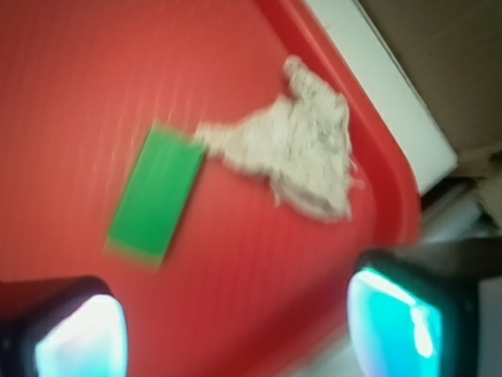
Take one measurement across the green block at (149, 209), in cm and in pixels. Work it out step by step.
Real size ≈ 6.3 cm
Edge pixels: (133, 251), (179, 135)
Size in the image = √((179 - 133)² + (251 - 135)²) = 125 px
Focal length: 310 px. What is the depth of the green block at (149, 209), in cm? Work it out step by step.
Distance from the camera = focal length × real size / size in the image = 310 × 6.3 / 125 = 15.6 cm
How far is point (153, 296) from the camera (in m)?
0.162
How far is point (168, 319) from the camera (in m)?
0.163
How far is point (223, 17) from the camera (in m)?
0.171
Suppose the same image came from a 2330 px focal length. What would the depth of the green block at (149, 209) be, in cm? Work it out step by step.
Distance from the camera = focal length × real size / size in the image = 2330 × 6.3 / 125 = 117.4 cm
